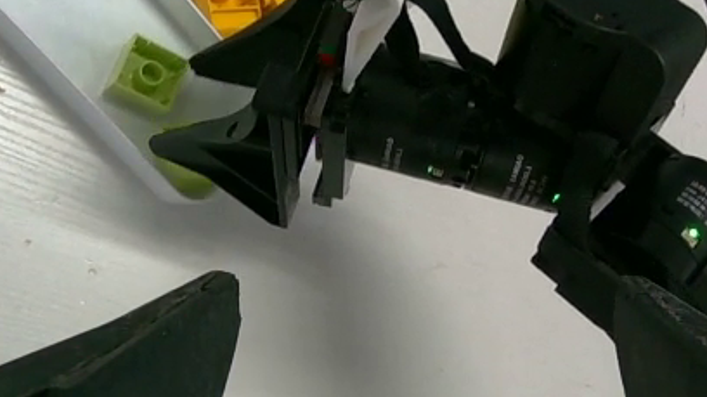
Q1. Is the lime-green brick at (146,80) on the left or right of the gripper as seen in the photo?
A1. left

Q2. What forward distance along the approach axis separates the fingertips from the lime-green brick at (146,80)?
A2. 20.5 cm

